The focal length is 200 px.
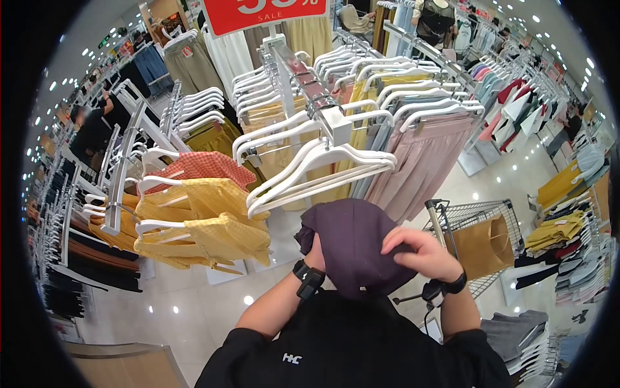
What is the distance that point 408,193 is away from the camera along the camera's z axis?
776 mm

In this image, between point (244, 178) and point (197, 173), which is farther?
point (244, 178)

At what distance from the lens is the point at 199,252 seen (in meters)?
0.518

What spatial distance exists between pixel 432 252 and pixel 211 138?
0.828 m

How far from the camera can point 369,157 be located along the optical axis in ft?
1.372

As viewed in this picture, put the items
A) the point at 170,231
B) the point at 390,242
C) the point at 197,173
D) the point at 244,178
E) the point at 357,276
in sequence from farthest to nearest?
the point at 244,178
the point at 197,173
the point at 170,231
the point at 357,276
the point at 390,242

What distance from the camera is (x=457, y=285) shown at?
0.276m

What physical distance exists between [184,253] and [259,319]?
13.36 inches

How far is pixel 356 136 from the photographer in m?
0.748

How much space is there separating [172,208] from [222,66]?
1636 mm

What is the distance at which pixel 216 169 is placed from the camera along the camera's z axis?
53.2 centimetres

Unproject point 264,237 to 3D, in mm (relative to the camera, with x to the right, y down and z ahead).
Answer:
(-169, 129, 551)

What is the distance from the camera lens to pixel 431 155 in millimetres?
564

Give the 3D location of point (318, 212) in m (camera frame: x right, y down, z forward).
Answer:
(-0.008, 0.037, 0.380)

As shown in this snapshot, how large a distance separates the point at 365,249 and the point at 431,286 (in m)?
0.153

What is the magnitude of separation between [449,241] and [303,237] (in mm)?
685

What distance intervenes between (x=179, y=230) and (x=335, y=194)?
91.0cm

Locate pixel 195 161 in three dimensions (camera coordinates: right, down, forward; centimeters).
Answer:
(-36.0, -9.0, 47.2)

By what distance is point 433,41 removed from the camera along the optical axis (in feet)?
4.512

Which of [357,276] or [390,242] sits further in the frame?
[357,276]

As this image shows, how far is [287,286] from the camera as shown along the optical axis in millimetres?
410

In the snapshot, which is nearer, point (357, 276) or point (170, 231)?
point (357, 276)

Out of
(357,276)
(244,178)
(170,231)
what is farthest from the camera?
(244,178)
